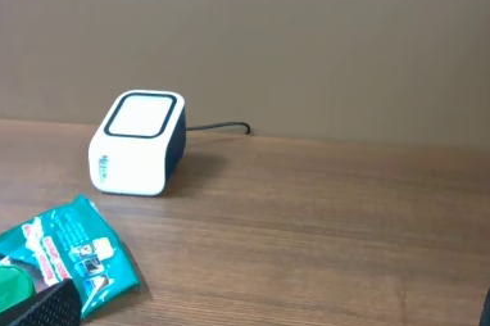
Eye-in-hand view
> Distance of the pale green packet at <63, 247> from the gripper fingertips (mm)? A rough figure will do. Number only.
327
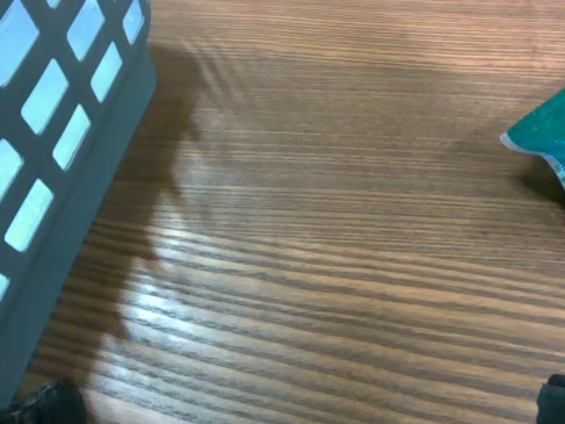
> Distance of the grey basket at <18, 76> from the gripper fingertips (mm)? A rough figure will do. Number only.
135
